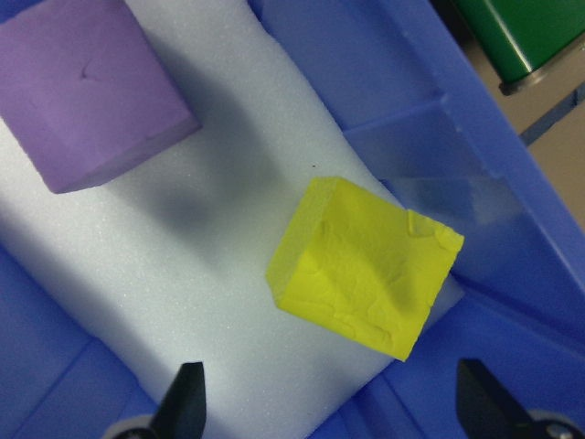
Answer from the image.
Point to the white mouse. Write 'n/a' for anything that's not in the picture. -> n/a
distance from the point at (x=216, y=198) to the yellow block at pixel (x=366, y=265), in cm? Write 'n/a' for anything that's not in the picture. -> 9.0 cm
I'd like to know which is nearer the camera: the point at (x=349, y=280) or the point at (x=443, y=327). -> The point at (x=349, y=280)
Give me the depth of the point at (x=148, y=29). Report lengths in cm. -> 20.7 cm
